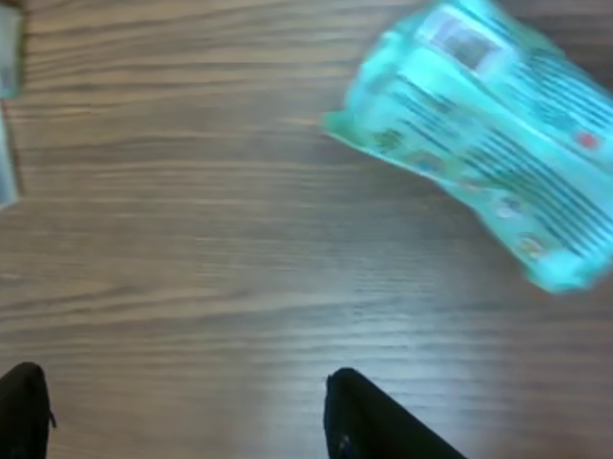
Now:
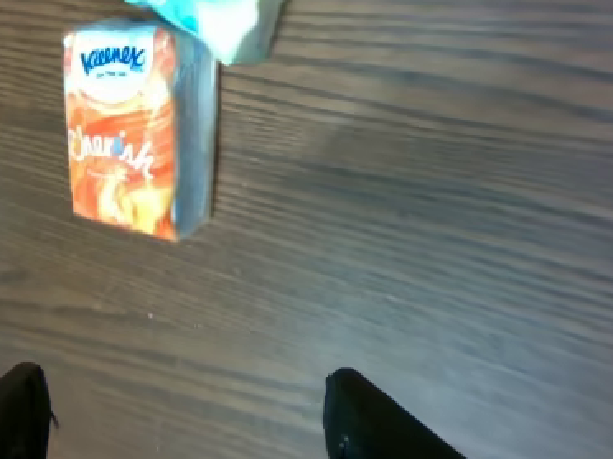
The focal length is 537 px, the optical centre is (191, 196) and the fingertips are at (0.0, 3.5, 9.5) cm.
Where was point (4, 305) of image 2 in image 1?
out of view
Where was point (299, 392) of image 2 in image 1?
[103, 296]
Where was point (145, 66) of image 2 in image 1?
out of view
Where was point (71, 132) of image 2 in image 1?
out of view
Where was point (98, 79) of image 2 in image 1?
out of view
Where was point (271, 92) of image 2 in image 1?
[31, 112]
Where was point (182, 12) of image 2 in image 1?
out of view
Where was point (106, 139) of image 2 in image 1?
out of view
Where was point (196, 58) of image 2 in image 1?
out of view
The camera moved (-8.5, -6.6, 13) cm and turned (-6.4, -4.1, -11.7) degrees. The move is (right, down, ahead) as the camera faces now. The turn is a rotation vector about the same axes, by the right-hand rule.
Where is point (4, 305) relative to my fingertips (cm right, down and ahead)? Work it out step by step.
Same point in image 1: out of view, so can't triangulate
Depth ≈ 31.0 cm
Right of the camera = (x − centre x) × depth ÷ focal length = (4 − 191) × 31.0 ÷ 537 = -10.8 cm
Down from the camera = (y − centre y) × depth ÷ focal length = (305 − 196) × 31.0 ÷ 537 = 6.3 cm
Offset = (right, down, depth) − fingertips = (-10.8, 6.3, 31.0) − (0.0, 3.5, 9.5) = (-10.8, 2.8, 21.5) cm
Would closing now pinch that exact spot? no
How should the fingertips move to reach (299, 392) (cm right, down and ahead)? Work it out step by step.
Same point in image 1: (103, 296)
Lens distortion: small
Corrected for the turn = (103, 296) rotated by (6.4, 4.1, 11.7) degrees = (131, 219)
Parallax in y = 219 − 392 = -173 px
Pixels from centre = 219 − 196 = 23 px
Depth = (focal length × move down − pixels from centre × move ahead) ÷ parallax = (537 × (-6.6) − 23 × 13) ÷ (-173) = (-3544.2 − 299) ÷ (-173) = -3843.2 ÷ (-173) = 22.2 cm
Right of the camera = (x − centre x) × depth ÷ focal length = (299 − 191) × 22.2 ÷ 537 = 4.5 cm
Down from the camera = (y − centre y) × depth ÷ focal length = (392 − 196) × 22.2 ÷ 537 = 8.1 cm
Offset = (right, down, depth) − fingertips = (4.5, 8.1, 22.2) − (0.0, 3.5, 9.5) = (4.5, 4.6, 12.7) cm
Would closing now pinch that exact spot? no
